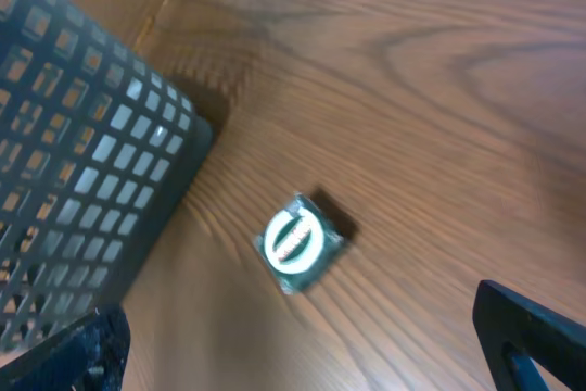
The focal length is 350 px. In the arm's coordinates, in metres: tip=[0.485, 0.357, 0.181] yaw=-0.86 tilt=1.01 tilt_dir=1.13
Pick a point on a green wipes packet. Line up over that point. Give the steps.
Green wipes packet: at (298, 243)
Where the gripper would land: (441, 348)
Error right in the picture: about -0.093 m
Error up in the picture: about 0.080 m
Picture right, in the arm's axes = (cos(yaw), sin(yaw)) = (cos(-0.86), sin(-0.86)) = (0.652, -0.758)
Picture up, in the arm's axes = (-sin(yaw), cos(yaw)) = (0.758, 0.652)
Move = error right * picture right + error up * picture up = -0.093 * (0.652, -0.758) + 0.080 * (0.758, 0.652) = (0.000, 0.123) m
New position = tip + move = (0.485, 0.357) + (0.000, 0.123) = (0.485, 0.480) m
Distance to move = sqrt(0.000^2 + 0.123^2) = 0.123 m
Lined up already (within 0.02 m)? 0.123 >= 0.02, so no
